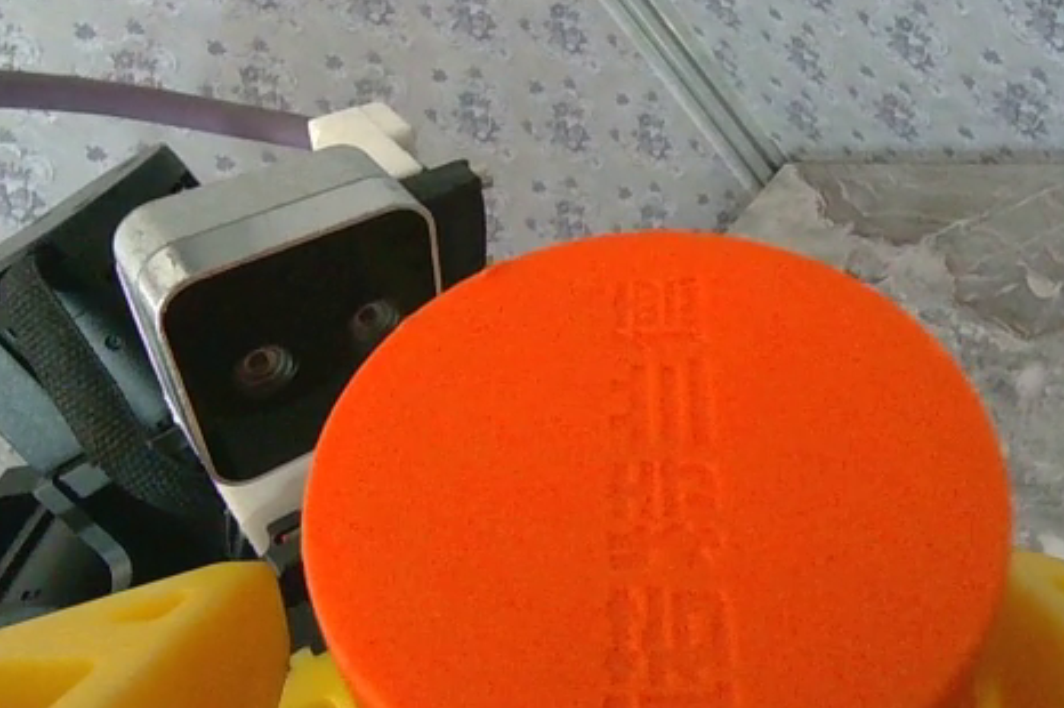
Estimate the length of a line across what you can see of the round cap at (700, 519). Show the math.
Real span ≈ 5.3 cm
Opposite edges: (304, 519), (1008, 519)
Span in pixels = 1008 - 304 = 704 px
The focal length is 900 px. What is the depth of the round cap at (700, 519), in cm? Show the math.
Depth = focal length · real span / span in pixels = 900 · 5.3 / 704 = 6.8 cm
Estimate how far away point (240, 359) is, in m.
0.128
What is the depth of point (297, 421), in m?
0.140
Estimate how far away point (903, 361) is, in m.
0.077
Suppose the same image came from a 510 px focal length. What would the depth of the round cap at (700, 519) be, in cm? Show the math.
Depth = focal length · real span / span in pixels = 510 · 5.3 / 704 = 3.8 cm
